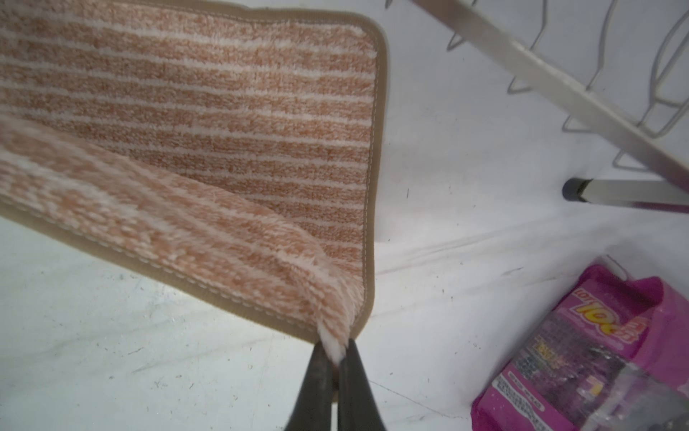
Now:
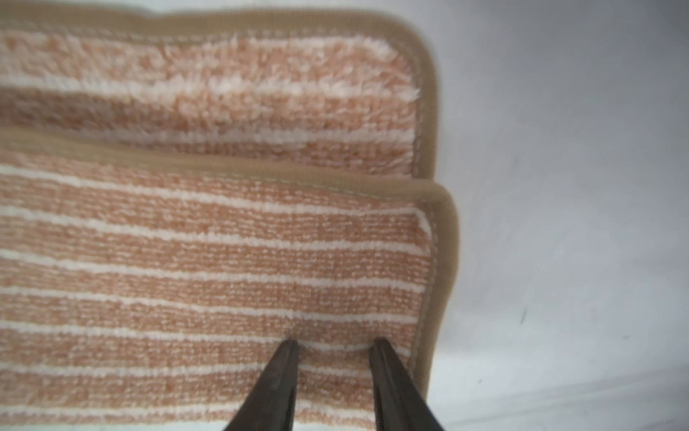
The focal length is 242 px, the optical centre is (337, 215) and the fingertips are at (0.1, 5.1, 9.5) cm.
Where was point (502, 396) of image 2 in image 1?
[406, 251]
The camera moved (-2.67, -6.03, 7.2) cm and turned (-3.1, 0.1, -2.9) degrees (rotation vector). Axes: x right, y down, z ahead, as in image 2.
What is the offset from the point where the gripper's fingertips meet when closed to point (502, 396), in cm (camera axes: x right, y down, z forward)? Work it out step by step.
Same point in image 1: (406, 251)
Lens distortion: small
Without the rotation = (406, 251) rotated by (3.1, -0.1, 2.9) degrees = (404, 241)
Parallax in y = 241 - 396 = -155 px
Pixels from centre = 241 - 215 = 26 px
Depth = (focal length * move down - pixels from centre * move ahead) / parallax = (242 * (-6.03) - 26 * 7.2) / (-155) = (-1459.26 - 187.2) / (-155) = -1646.46 / (-155) = 10.6 cm
Right of the camera ~ 7.3 cm
Down from the camera ~ 7.4 cm
From the fingertips = (right, down, depth) - fingertips = (7.3, 7.4, 10.6) - (0.1, 5.1, 9.5) = (7.2, 2.3, 1.1) cm
Between the fingers? no
